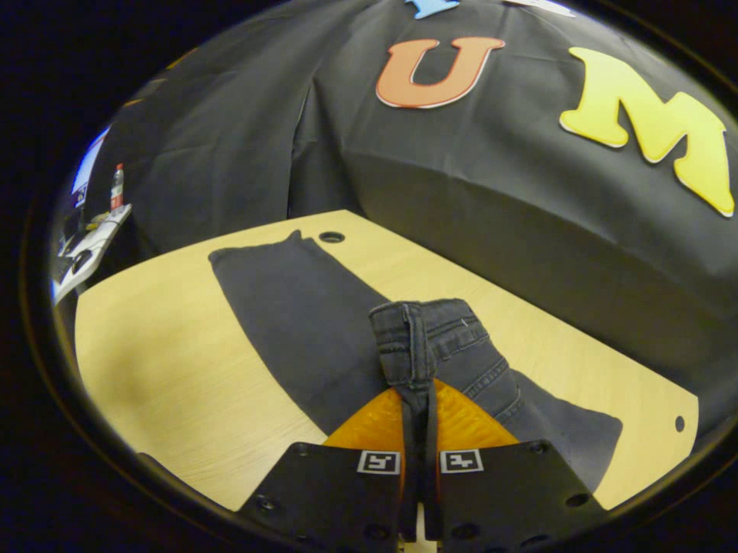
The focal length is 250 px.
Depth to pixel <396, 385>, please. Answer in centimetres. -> Approximately 12.6 centimetres.
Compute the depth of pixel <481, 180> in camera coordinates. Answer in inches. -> The depth is 14.7 inches.
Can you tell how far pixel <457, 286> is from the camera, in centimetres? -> The camera is 41.8 centimetres from pixel <457, 286>.
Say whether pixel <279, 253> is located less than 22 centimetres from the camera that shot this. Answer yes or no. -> no
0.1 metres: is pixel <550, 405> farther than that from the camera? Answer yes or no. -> yes
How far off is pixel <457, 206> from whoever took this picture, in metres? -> 0.431 metres.
